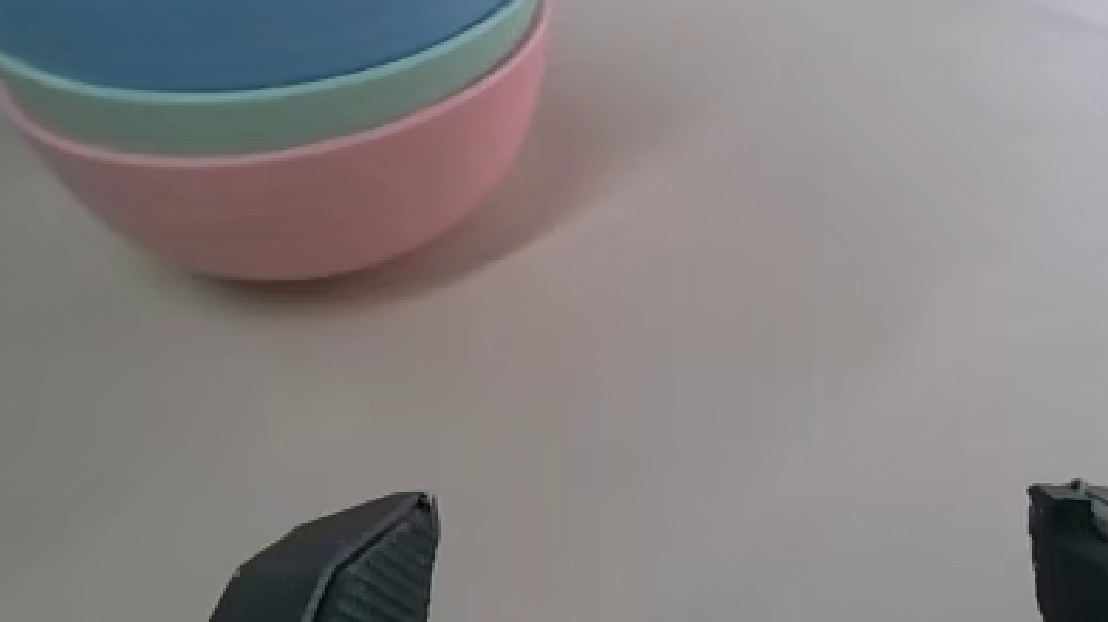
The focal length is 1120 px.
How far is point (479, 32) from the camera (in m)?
0.244
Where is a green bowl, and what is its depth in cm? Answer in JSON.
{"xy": [289, 114], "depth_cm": 23.0}
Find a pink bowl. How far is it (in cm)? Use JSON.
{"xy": [320, 210], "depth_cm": 25.0}
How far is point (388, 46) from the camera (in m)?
0.231
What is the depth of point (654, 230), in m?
0.289
